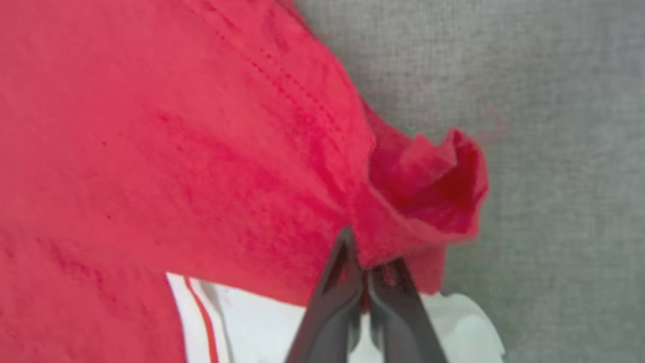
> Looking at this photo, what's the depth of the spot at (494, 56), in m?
The spot at (494, 56) sits about 0.116 meters away.
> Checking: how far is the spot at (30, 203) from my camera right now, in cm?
Estimated at 16.1 centimeters.
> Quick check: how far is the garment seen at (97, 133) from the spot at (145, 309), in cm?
The distance is about 7.1 centimeters.
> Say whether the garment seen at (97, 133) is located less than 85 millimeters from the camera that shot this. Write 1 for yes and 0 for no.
0
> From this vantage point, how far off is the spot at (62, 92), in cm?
Approximately 15.1 centimeters.
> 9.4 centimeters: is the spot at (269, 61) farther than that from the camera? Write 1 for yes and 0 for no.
1
